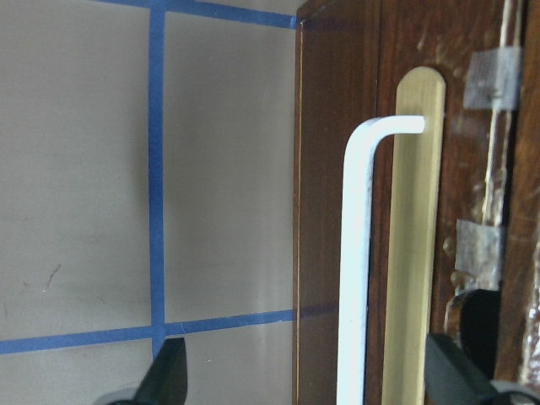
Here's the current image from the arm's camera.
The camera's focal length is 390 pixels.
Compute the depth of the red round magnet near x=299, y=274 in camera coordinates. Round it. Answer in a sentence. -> I can't see the red round magnet here.
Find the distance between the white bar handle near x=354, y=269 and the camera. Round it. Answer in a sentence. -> It's roughly 0.17 m from the lens.
